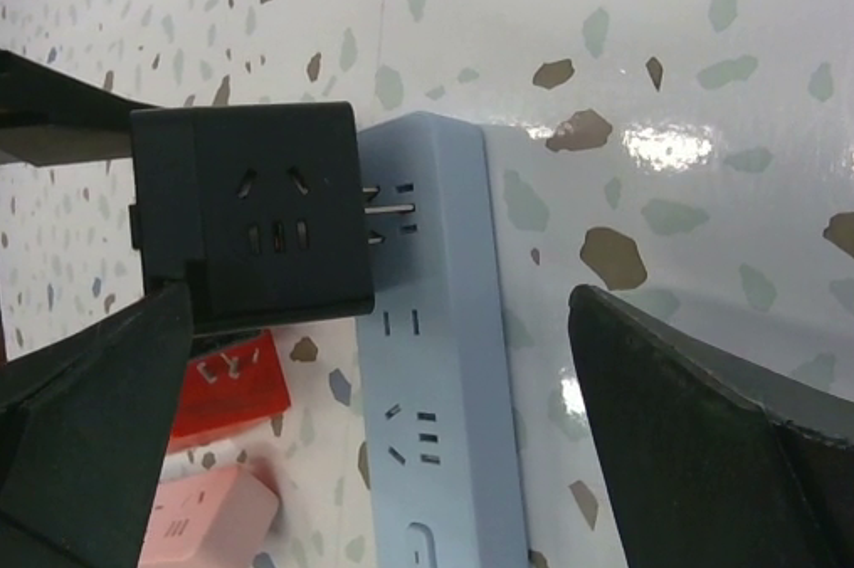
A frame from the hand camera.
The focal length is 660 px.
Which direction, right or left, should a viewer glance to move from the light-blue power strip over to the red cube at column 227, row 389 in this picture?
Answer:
left
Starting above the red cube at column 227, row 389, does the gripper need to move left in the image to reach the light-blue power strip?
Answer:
no
